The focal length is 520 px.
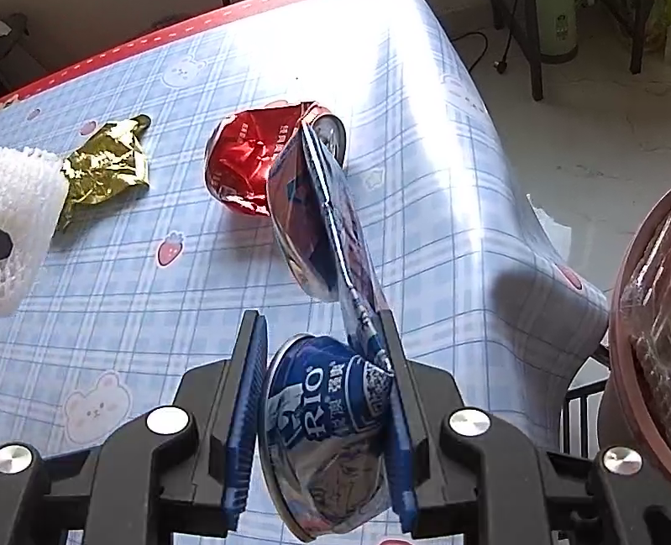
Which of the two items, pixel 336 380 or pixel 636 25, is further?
pixel 636 25

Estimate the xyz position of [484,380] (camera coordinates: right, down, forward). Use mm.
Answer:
(70, 52, 233)

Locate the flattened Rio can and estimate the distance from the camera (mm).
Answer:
(327, 414), 96 mm

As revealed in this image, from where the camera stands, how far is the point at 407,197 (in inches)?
12.64

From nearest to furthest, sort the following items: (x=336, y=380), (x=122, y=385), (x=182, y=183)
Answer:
(x=336, y=380), (x=122, y=385), (x=182, y=183)

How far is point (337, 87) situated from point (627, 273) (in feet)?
0.938

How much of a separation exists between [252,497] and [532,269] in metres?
0.202

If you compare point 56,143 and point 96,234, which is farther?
point 56,143

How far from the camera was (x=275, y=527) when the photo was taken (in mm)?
264

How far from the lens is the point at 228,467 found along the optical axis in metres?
0.077

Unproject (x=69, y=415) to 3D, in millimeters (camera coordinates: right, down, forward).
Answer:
(-200, 117, 349)

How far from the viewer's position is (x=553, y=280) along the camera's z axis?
277 millimetres

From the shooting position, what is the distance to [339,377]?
3.89 inches

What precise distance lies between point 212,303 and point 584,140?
3.705 feet

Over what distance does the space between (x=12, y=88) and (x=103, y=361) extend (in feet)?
4.946

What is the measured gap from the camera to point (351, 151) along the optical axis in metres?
0.389

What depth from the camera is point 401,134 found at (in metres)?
0.353

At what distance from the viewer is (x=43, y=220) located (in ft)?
0.960
